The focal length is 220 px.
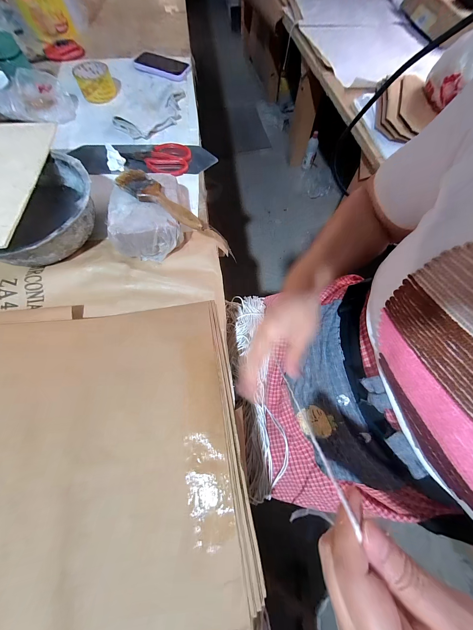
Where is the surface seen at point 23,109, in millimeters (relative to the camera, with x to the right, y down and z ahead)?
(-503, -485, 521)

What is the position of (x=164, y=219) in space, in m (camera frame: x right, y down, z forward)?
(-0.115, -0.153, 0.354)

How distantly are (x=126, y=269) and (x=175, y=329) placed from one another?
0.148 meters

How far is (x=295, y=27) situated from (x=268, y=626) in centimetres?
183.3

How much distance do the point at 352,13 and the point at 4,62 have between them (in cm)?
151.3

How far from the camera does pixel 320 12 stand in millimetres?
1106

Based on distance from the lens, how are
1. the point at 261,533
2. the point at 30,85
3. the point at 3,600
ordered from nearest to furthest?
the point at 3,600
the point at 30,85
the point at 261,533

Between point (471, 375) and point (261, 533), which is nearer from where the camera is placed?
point (471, 375)

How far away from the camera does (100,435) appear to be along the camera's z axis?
0.277 m

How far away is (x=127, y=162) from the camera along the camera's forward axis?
0.494 metres

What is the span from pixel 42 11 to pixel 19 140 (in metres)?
0.642

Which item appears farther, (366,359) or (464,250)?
(366,359)

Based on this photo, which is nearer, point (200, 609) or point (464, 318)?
point (464, 318)

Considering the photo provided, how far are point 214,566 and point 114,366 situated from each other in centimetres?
25.1

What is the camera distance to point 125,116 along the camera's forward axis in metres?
0.510

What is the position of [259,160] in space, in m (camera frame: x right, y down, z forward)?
(0.156, -1.058, 1.516)

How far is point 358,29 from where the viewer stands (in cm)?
103.2

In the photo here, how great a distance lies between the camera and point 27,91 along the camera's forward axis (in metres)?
0.527

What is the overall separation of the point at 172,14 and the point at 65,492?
1.397 m

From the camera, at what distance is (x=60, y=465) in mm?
261

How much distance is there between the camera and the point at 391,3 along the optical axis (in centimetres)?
111.6

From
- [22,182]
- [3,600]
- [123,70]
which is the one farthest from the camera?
[123,70]

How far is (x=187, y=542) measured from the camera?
0.241 m
